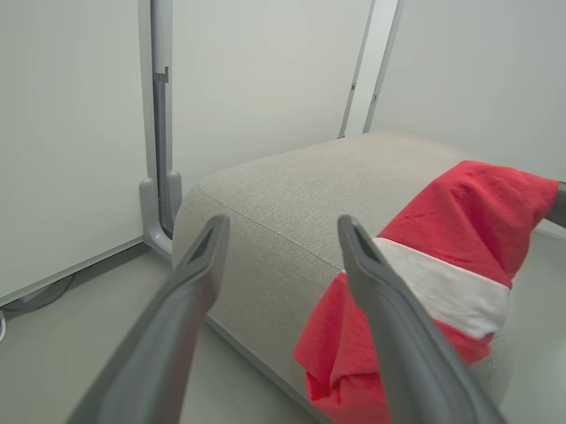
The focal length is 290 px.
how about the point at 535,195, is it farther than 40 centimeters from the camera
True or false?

False.

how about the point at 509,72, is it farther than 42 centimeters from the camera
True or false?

True.

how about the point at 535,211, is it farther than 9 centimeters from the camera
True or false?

True.

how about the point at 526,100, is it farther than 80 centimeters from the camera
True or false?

True.

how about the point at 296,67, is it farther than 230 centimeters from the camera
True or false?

False.

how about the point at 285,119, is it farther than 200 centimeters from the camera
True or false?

False.

